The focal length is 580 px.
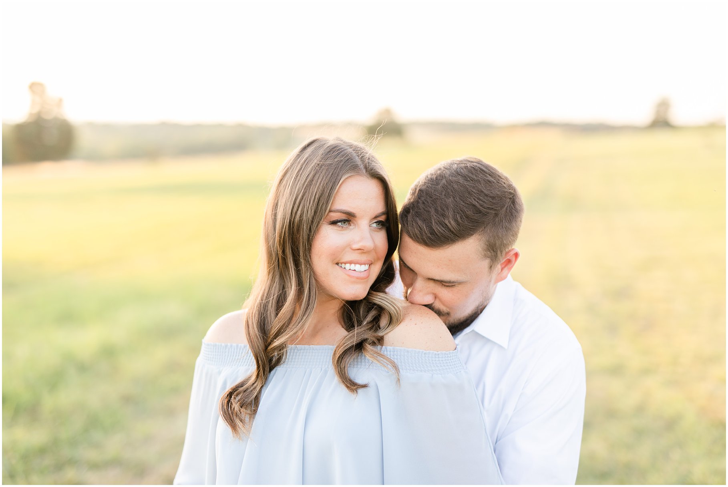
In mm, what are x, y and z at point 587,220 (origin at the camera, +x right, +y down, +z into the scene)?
(8417, -853, 21938)

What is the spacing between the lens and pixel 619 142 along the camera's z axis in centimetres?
3838

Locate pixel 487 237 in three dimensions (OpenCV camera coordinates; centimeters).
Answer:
(55, -3, 260)

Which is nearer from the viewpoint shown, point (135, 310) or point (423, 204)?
point (423, 204)

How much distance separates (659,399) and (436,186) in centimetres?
591

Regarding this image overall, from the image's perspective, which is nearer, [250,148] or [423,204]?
[423,204]

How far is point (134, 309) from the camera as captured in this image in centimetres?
1039

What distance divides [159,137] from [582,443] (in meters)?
26.3

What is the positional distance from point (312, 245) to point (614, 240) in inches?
715

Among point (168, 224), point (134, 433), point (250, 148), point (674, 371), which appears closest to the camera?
point (134, 433)

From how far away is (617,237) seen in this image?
19.1 metres

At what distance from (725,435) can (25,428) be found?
7.04 meters

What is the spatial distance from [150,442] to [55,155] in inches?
920

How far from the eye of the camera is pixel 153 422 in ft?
20.4

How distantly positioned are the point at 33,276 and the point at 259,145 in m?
18.0

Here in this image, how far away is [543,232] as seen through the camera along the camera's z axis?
1964cm

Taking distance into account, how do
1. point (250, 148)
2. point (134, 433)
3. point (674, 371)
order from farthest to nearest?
point (250, 148)
point (674, 371)
point (134, 433)

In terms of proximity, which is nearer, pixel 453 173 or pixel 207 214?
pixel 453 173

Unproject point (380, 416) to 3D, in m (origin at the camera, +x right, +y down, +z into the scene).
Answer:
(0.06, 0.68, 2.27)

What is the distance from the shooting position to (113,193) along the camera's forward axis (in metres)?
24.9

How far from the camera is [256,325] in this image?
8.41 feet

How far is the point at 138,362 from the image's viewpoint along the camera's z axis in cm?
765

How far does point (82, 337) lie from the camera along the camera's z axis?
27.8 ft
